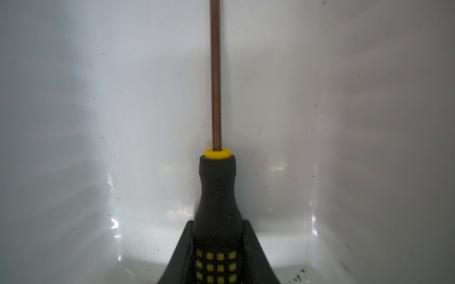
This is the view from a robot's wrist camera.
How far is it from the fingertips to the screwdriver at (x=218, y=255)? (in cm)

1.9

